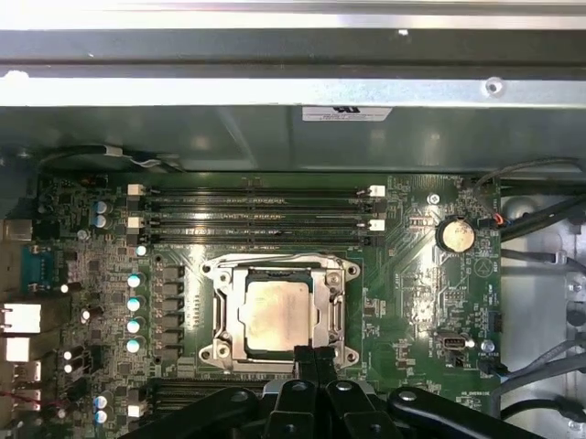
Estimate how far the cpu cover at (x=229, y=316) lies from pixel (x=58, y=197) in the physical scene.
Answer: 13.9 cm
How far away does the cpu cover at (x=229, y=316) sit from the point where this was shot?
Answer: 22.9 cm
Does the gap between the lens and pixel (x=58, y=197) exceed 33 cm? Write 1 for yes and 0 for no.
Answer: 0
